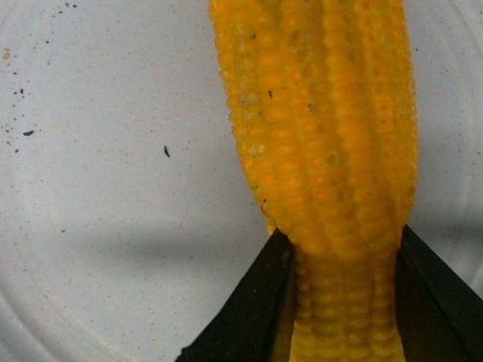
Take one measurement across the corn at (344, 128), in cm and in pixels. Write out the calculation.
Physical size ≈ 4.3 cm
Edge pixels: (237, 144), (415, 118)
Apparent size = √((415 - 237)² + (144 - 118)²) = 180 px
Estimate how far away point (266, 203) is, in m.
0.088
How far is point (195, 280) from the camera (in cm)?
12.7
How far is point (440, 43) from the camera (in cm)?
12.5
